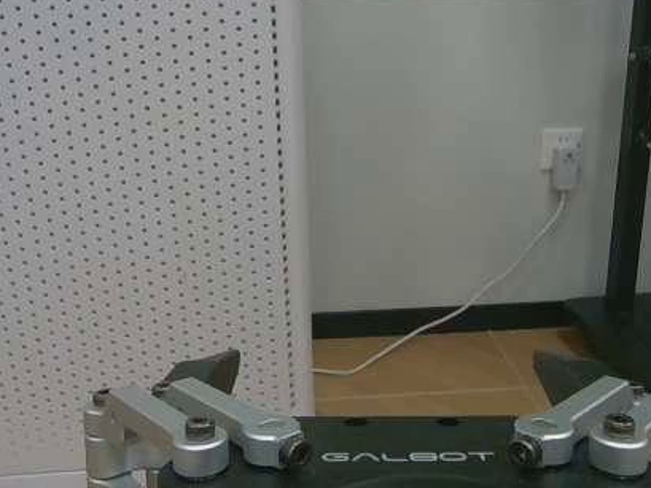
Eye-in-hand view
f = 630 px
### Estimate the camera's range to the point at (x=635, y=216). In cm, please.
114.4 centimetres

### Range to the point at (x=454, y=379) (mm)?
1177 millimetres

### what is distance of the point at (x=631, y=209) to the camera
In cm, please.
113.9 centimetres

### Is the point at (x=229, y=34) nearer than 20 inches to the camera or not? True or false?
False

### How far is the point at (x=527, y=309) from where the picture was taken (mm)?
1346 millimetres

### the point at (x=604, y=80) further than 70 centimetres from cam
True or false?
True

